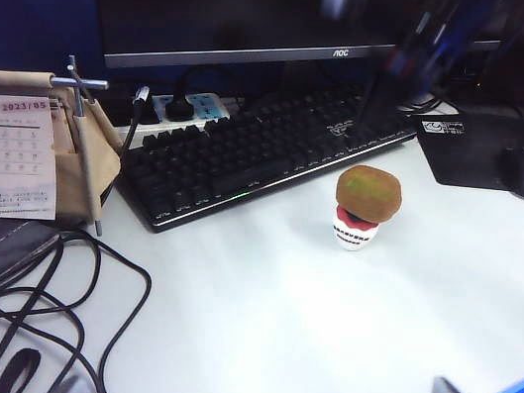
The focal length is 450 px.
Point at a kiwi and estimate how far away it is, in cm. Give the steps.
Position in the image: (367, 191)
Edge pixels: (338, 183), (400, 204)
Span in pixels = sqrt((400 - 338)^2 + (204 - 183)^2) = 65 px
Physical span ≈ 6.7 cm
Depth = focal length * physical span / span in pixels = 450 * 6.7 / 65 = 46.4 cm
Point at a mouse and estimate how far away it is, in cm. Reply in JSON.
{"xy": [522, 167], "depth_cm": 66.9}
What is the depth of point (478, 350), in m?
0.442
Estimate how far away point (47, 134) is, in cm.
40.6
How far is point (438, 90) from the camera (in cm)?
90.3
